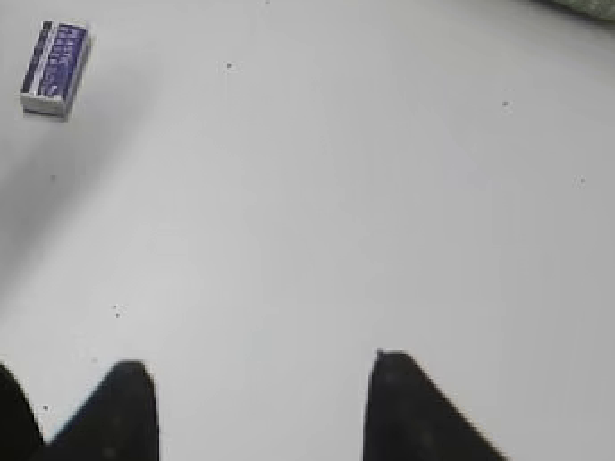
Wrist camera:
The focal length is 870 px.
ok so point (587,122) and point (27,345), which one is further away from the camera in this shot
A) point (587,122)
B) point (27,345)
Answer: A
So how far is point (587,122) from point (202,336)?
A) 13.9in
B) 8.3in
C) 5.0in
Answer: B
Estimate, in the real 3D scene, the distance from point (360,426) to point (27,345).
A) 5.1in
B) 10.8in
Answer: A
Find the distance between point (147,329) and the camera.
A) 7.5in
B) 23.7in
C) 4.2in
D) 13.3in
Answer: D
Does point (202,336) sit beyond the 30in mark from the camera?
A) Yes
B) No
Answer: B
